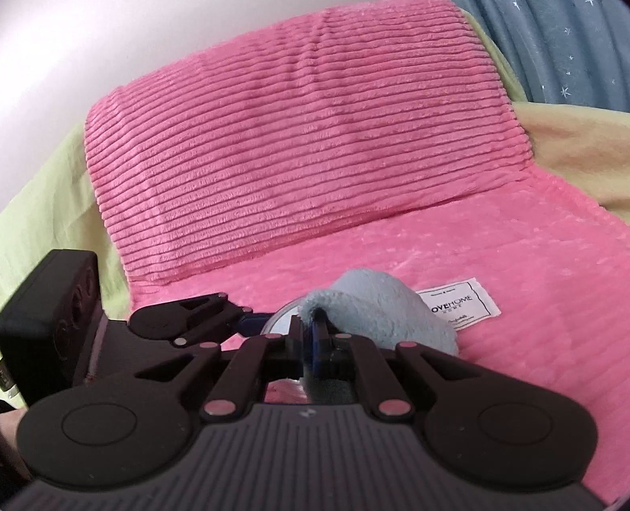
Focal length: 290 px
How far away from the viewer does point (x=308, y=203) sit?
19.1 inches
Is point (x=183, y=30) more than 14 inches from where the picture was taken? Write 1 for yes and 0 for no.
1
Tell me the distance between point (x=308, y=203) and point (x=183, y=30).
23.0 inches
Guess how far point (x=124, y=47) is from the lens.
21.1 inches
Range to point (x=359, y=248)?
17.1 inches
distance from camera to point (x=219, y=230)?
19.6 inches
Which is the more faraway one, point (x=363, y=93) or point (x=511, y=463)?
point (x=363, y=93)
